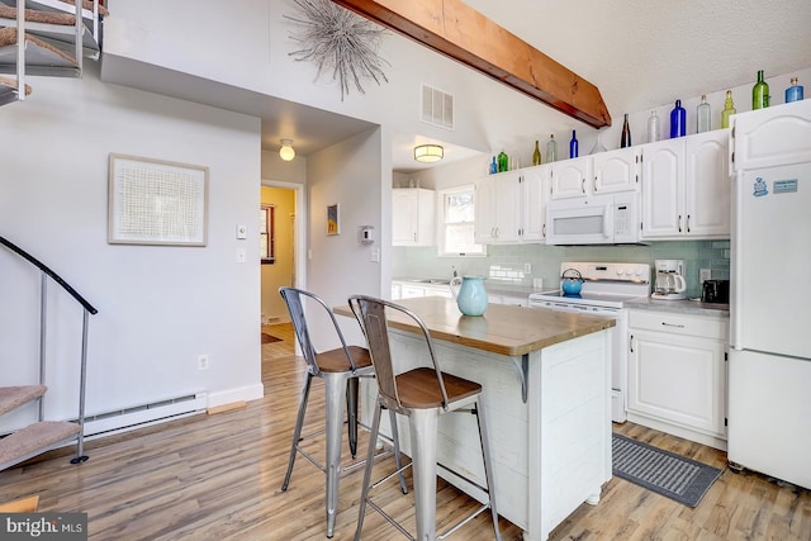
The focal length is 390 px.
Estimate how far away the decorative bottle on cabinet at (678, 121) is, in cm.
302.7
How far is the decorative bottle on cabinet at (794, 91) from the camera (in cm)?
236.5
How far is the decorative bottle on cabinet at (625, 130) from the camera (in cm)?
337.1
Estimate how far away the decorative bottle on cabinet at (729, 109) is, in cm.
279.9
